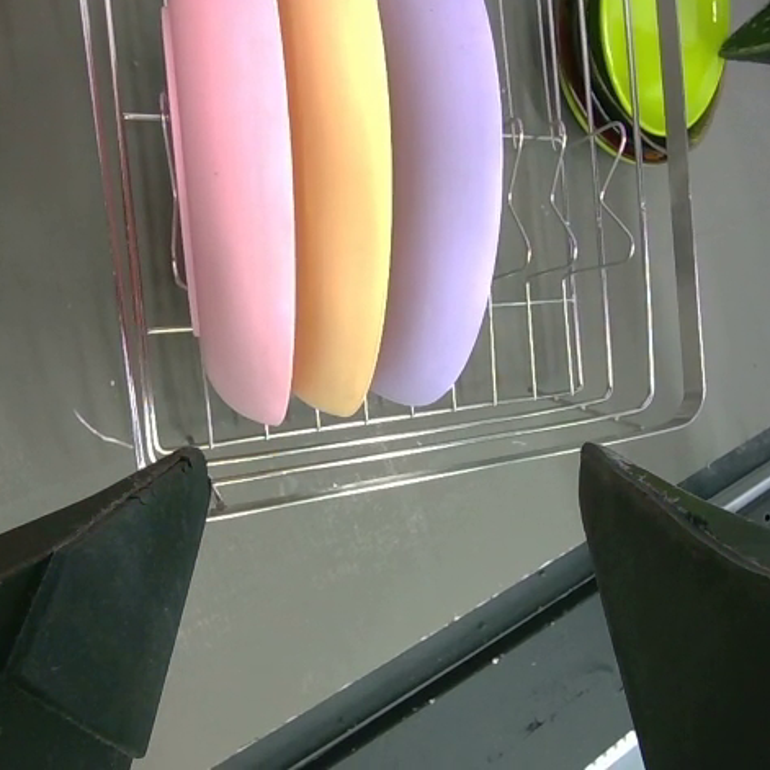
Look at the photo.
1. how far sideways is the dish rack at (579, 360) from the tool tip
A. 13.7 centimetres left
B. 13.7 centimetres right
B
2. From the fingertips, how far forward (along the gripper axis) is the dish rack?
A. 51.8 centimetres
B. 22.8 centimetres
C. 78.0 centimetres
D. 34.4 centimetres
B
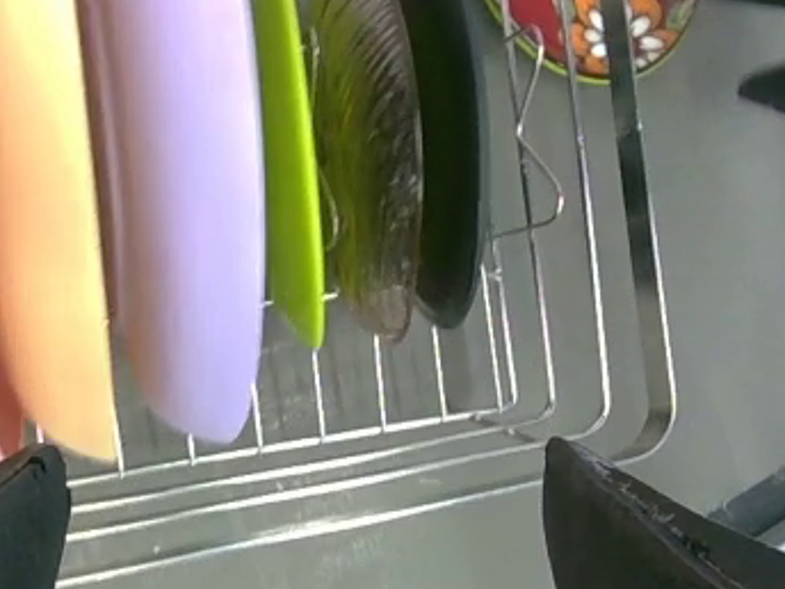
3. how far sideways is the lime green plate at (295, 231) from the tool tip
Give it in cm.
0.2 centimetres left
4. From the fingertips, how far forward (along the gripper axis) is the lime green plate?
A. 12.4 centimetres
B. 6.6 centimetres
A
